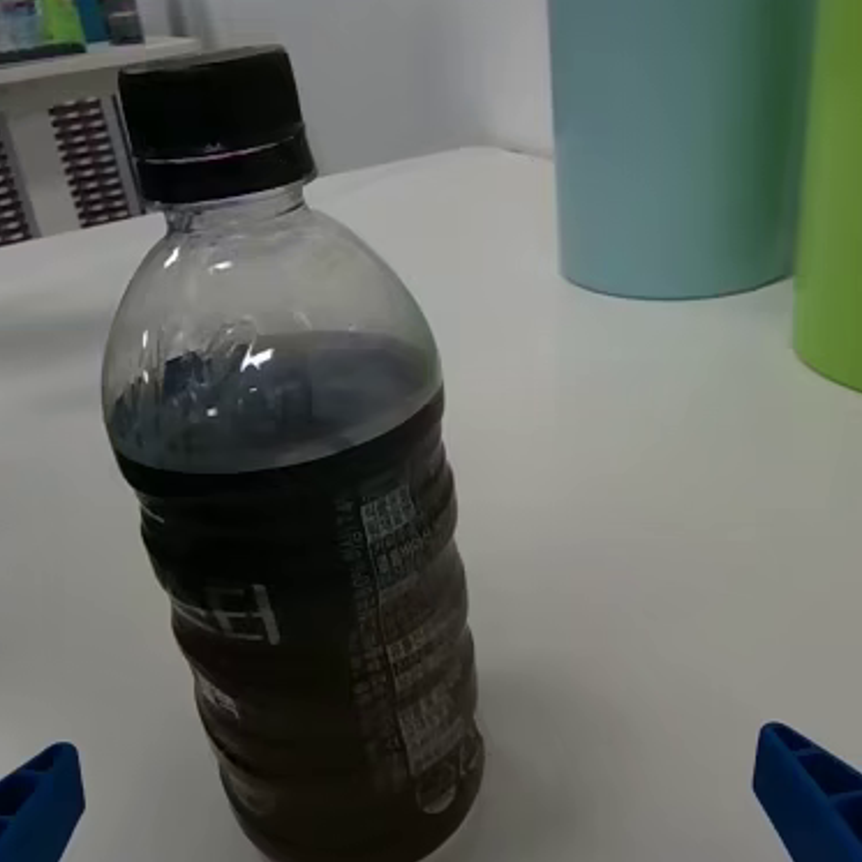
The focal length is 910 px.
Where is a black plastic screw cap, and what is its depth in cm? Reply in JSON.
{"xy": [216, 123], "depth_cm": 15.2}
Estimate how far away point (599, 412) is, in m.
0.430
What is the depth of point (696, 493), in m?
0.359
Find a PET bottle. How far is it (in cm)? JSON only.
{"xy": [296, 498], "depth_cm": 16.4}
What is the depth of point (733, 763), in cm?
24.2
